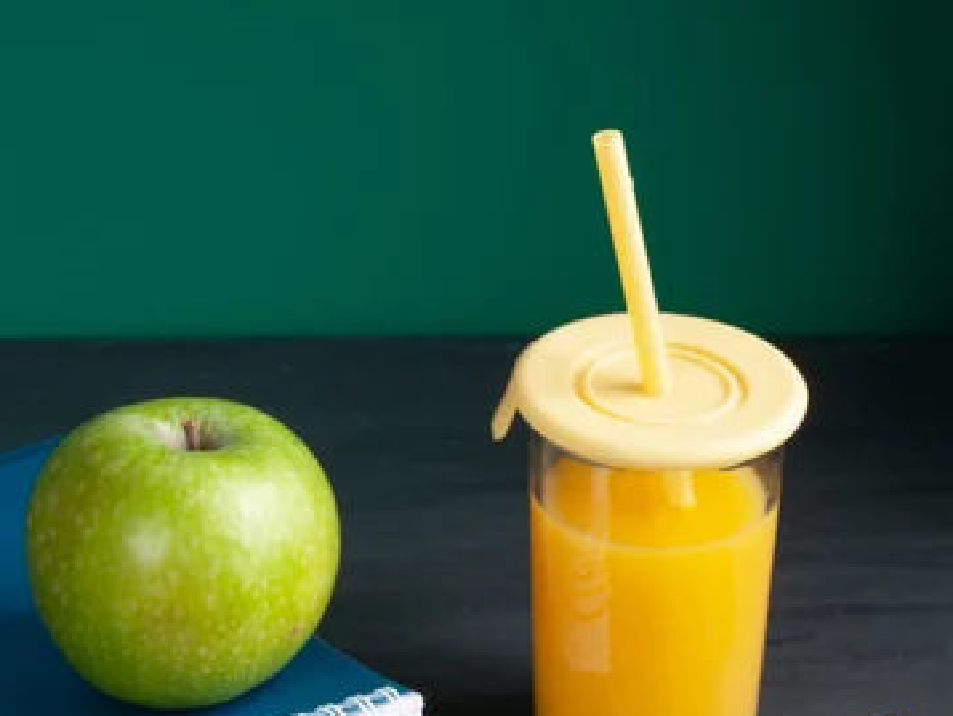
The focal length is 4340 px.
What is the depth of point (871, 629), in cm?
126.0
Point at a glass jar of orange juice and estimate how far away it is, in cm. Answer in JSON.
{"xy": [650, 546], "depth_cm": 113.5}
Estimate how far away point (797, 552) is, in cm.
130.3
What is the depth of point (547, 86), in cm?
139.3
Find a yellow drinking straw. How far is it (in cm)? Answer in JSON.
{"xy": [637, 283], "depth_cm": 111.6}
